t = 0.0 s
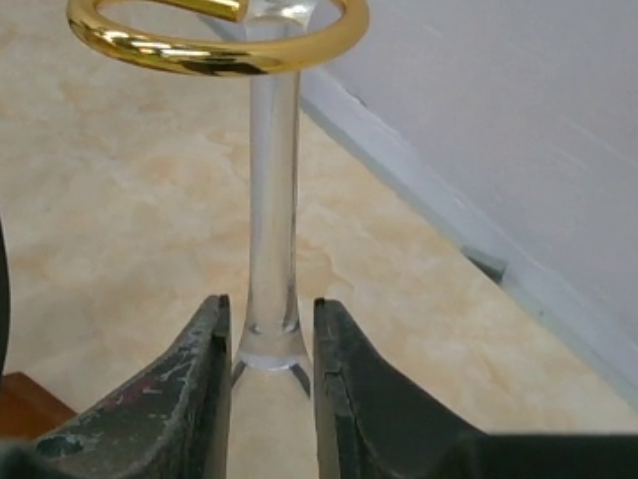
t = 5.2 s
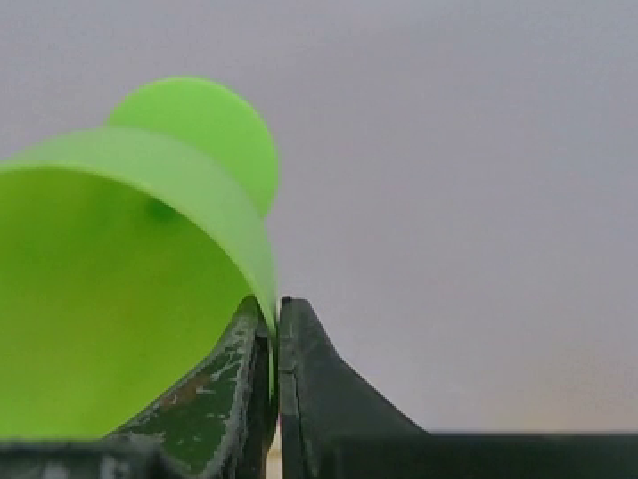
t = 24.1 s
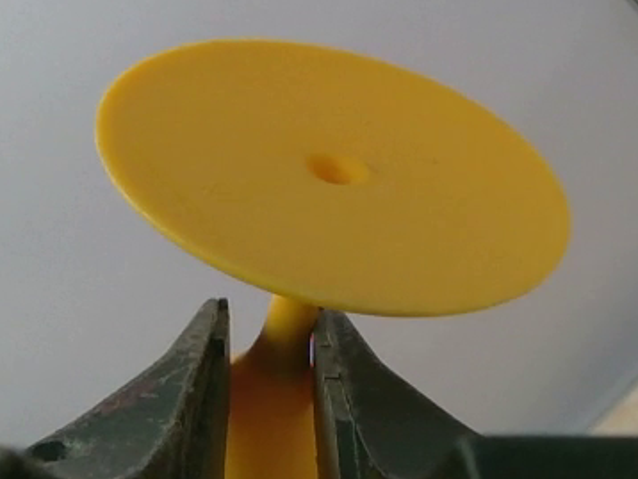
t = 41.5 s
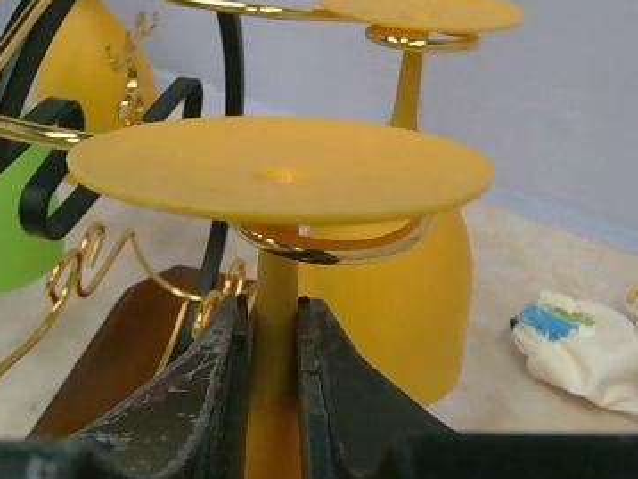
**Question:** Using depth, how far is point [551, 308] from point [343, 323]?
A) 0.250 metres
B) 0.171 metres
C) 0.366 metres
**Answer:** A

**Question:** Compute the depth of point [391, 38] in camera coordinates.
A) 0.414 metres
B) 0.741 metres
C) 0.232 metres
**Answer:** C

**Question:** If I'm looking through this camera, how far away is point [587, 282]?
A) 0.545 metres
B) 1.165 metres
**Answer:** A

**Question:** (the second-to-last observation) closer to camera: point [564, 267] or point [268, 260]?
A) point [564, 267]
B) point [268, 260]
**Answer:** B

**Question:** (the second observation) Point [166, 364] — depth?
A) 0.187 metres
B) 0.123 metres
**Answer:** A

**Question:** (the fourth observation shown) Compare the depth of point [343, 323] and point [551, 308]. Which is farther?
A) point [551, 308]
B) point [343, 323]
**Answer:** A

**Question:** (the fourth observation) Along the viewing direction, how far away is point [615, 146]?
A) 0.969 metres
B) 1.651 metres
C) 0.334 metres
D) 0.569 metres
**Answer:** D

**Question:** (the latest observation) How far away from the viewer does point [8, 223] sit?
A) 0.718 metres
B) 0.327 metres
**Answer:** B

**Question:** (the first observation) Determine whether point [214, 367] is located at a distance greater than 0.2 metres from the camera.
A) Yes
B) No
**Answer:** B

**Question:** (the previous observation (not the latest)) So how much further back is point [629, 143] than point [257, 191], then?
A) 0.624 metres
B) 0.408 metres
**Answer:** A

